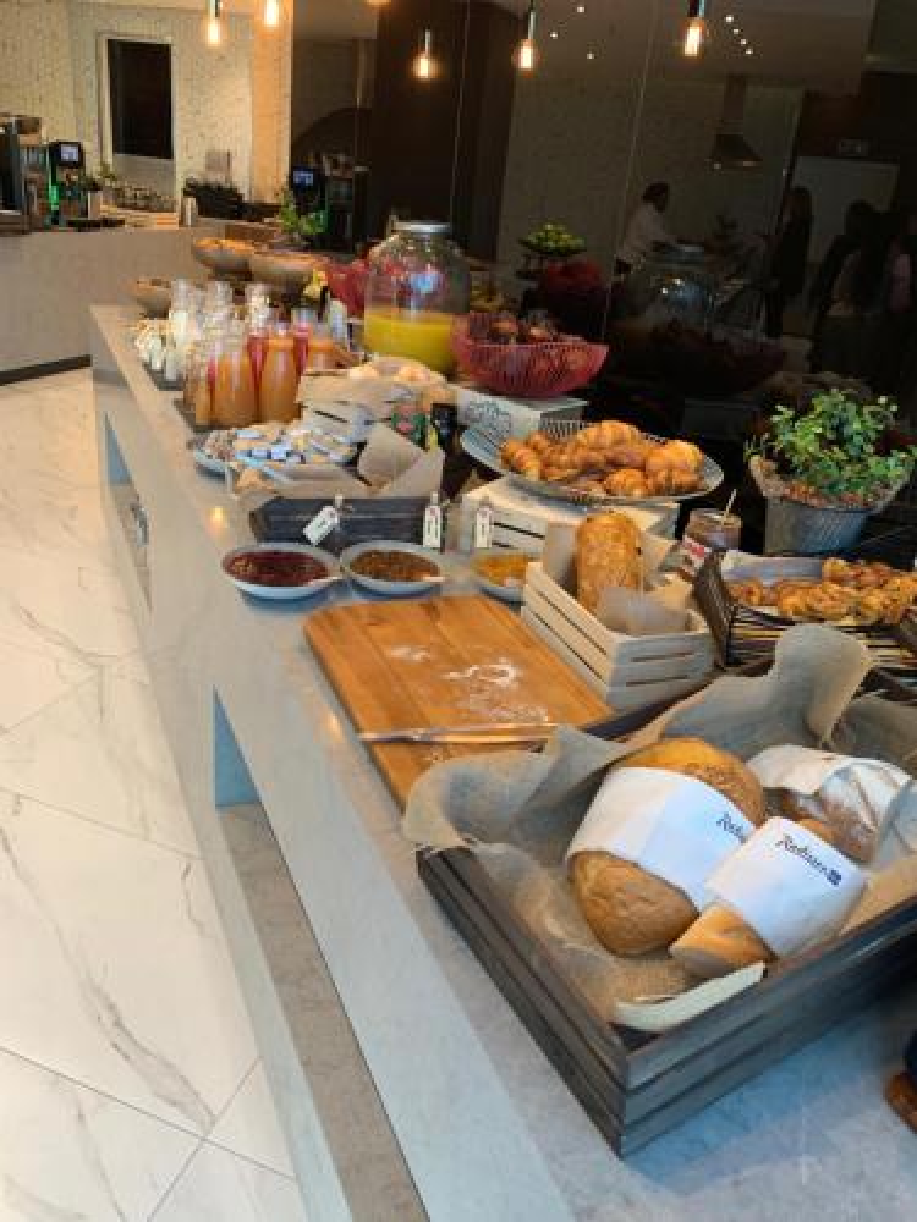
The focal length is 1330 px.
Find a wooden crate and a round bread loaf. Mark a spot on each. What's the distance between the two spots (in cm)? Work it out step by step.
Wooden crate: pixel (617, 651), depth ~ 142.0 cm
Round bread loaf: pixel (637, 890), depth ~ 107.1 cm
Difference in the image plane ~ 18.4 cm
Depth difference = 142.0 - 107.1 = 34.9 cm
Total distance = sqrt(difference in the image plane**2 + depth difference**2) = sqrt(18.4**2 + 34.9**2) = 39.5 cm
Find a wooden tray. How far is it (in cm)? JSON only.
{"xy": [441, 675], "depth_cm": 147.6}
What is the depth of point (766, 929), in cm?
105.1
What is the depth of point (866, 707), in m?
1.293
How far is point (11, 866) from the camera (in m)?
2.179
